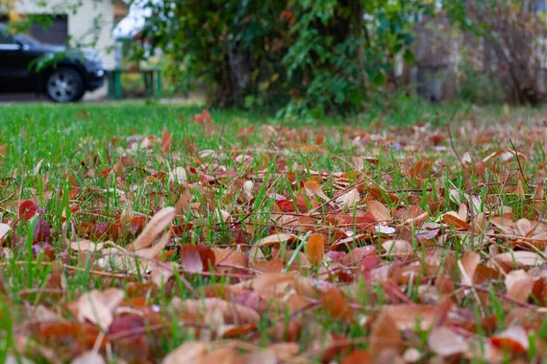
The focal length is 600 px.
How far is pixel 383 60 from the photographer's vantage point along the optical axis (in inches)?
207

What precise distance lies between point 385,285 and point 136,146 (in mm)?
2107

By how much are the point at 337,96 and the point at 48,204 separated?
11.1 feet

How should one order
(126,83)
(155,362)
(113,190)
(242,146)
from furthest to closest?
(126,83) → (242,146) → (113,190) → (155,362)

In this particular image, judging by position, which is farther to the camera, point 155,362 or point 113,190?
point 113,190

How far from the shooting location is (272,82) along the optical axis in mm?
5725

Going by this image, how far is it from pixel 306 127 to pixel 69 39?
10.5ft

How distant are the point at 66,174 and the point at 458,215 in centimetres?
133

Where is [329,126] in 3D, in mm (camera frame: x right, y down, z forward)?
(402, -402, 4331)

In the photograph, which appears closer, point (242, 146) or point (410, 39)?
point (242, 146)

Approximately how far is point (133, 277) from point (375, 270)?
1.52 ft

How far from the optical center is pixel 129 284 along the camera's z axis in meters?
1.08

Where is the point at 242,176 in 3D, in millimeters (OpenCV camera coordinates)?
(-110, -21, 2155)

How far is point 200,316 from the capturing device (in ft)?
3.01

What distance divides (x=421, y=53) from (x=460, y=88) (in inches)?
83.5

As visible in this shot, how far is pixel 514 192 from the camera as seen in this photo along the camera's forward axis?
185 cm

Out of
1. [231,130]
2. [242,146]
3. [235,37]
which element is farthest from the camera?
[235,37]

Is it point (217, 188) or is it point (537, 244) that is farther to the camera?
point (217, 188)

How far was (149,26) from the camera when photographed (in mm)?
5989

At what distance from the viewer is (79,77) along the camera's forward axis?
12744 mm

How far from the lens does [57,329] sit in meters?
0.84

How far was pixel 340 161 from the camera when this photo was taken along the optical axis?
8.14 feet

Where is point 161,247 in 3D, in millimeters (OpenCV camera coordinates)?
(-227, 132, 1217)
